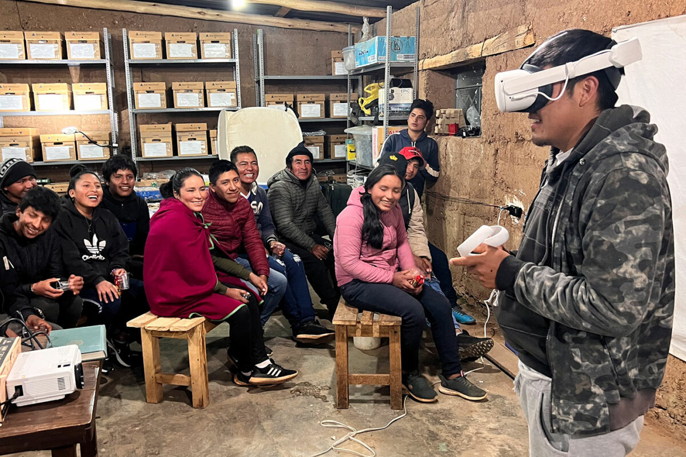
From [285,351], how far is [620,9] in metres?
2.73

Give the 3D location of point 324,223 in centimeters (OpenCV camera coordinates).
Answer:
(-15, -4, 416)

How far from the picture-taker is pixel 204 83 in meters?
5.69

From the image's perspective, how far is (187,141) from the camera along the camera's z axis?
225 inches

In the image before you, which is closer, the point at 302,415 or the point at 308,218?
the point at 302,415

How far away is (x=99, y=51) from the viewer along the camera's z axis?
5375 mm

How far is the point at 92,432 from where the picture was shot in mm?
1461

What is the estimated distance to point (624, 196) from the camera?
3.25 ft

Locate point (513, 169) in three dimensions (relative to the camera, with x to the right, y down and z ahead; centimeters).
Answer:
(114, -39, 356)

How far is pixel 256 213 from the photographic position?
3.79 m

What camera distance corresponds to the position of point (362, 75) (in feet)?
20.9

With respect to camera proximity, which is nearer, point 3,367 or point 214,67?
point 3,367

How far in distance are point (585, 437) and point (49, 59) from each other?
5.79 meters

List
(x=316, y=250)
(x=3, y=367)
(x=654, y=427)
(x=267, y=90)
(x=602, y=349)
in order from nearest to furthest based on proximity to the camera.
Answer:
1. (x=602, y=349)
2. (x=3, y=367)
3. (x=654, y=427)
4. (x=316, y=250)
5. (x=267, y=90)

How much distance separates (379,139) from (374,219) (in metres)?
2.04

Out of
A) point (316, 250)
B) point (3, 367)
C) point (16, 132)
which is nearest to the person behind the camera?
point (3, 367)

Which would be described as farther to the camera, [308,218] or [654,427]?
[308,218]

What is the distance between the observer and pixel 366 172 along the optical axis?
5.54 metres

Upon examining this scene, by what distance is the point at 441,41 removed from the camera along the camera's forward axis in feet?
14.4

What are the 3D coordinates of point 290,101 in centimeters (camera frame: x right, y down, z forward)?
(-60, -144, 605)

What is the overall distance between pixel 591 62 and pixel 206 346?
3.12 meters

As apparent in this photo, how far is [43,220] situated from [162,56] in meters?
3.37

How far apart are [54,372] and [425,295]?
1925 mm
